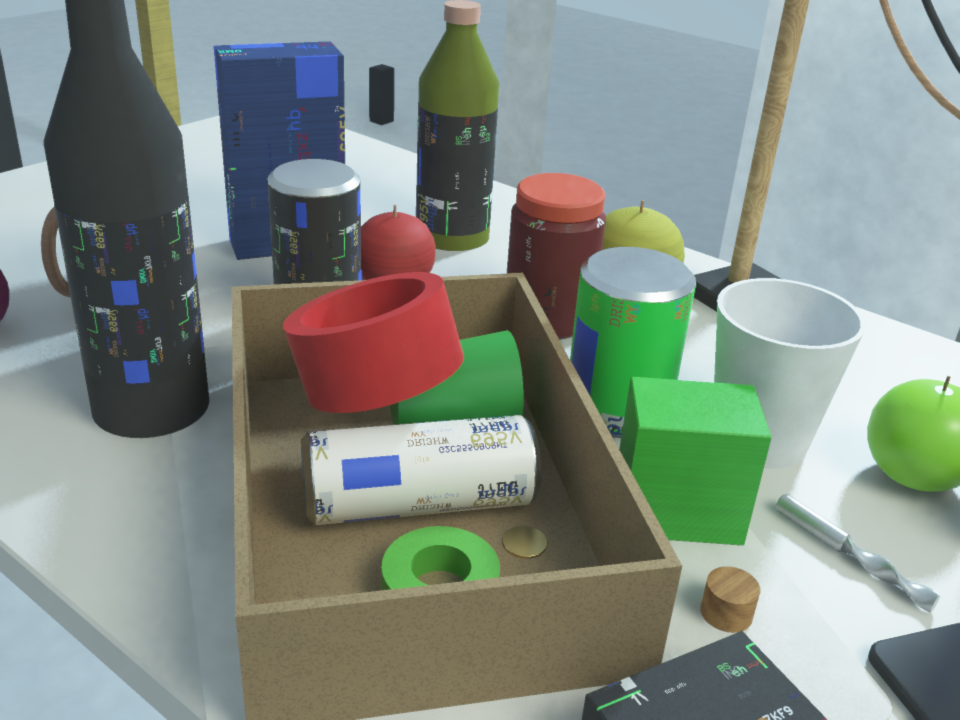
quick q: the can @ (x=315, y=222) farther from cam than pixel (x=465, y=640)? Yes
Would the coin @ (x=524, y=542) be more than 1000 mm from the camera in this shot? No
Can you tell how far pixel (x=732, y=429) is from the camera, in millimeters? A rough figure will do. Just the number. 551
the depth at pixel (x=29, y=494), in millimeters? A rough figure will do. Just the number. 595
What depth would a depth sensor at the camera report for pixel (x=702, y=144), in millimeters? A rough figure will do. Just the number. 3715
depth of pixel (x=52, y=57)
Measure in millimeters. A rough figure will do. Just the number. 4205
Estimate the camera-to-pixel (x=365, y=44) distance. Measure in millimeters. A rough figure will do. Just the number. 4656
